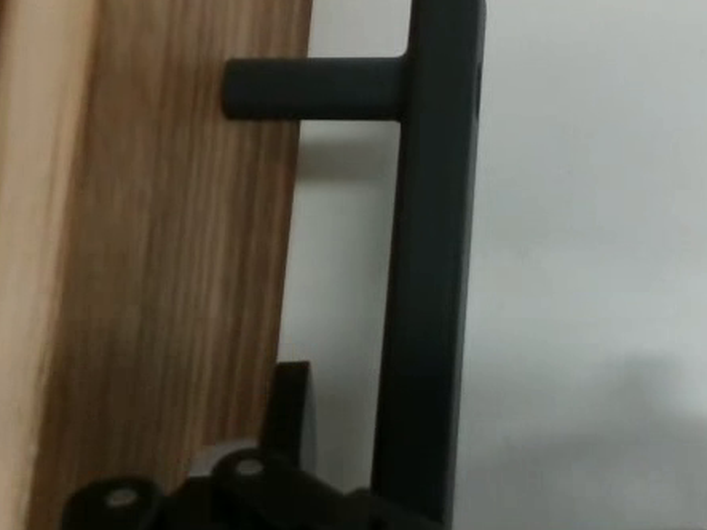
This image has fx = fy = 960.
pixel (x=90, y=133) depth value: 16.4 cm
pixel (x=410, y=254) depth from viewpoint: 20.4 cm
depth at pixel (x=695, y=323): 23.6 cm
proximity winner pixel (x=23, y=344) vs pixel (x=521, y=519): pixel (x=23, y=344)
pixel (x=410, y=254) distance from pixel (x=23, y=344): 8.2 cm
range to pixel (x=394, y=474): 19.6 cm
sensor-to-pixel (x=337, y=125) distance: 27.3 cm
